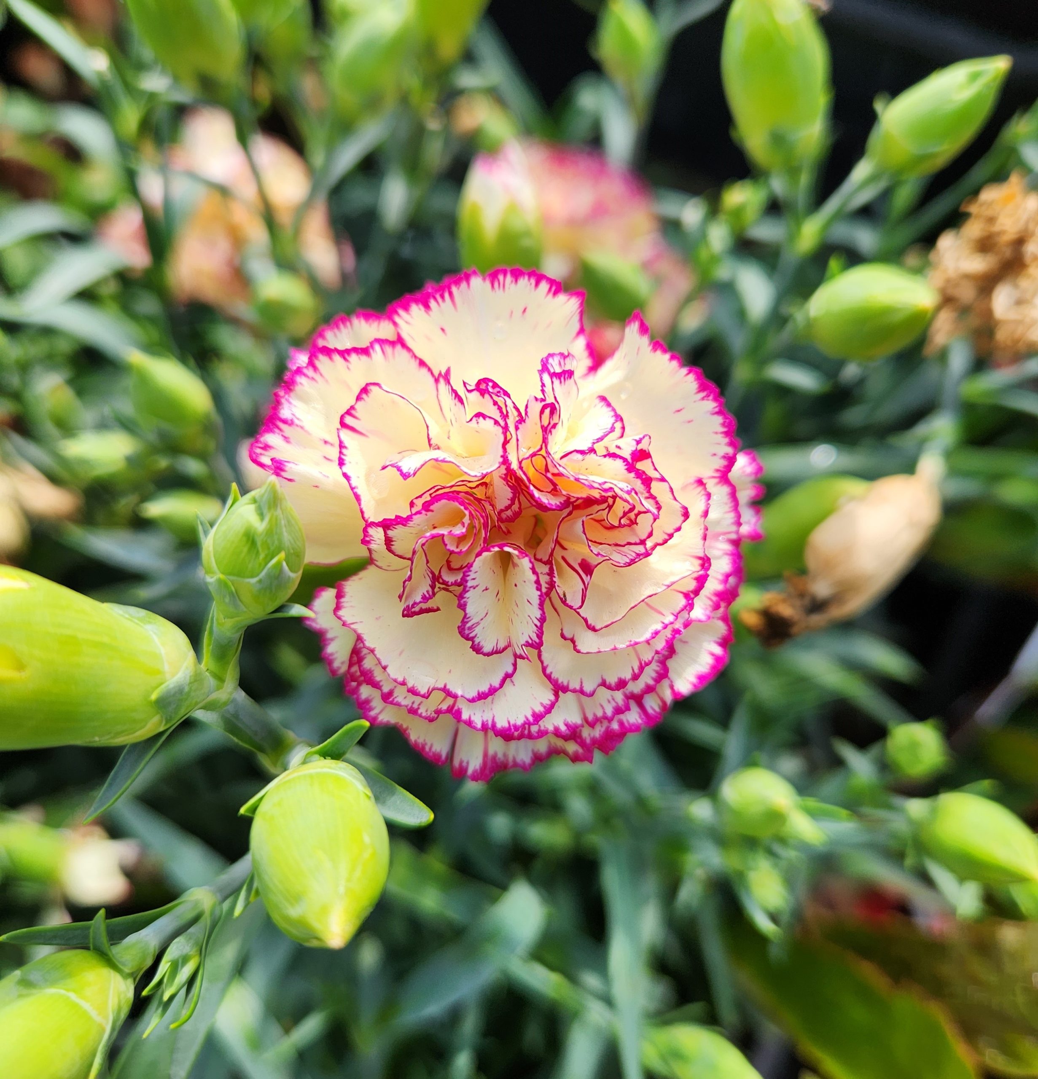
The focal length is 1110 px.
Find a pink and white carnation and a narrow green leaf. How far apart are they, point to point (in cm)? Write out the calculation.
Pink and white carnation: at (510, 520), depth ≈ 10.3 cm
Narrow green leaf: at (126, 773), depth ≈ 9.8 cm
Gap in the image plane ≈ 4.1 cm
Depth gap = 10.3 − 9.8 = 0.5 cm
Total distance = √(gap in the image plane² + depth gap²) = √(4.1² + 0.5²) = 4.1 cm
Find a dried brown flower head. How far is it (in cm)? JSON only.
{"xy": [853, 556], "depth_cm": 13.4}
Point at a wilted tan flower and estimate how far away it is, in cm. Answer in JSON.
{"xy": [227, 212], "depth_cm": 18.6}
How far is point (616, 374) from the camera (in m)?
0.10
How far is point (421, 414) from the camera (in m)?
0.10
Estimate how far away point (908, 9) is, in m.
0.17
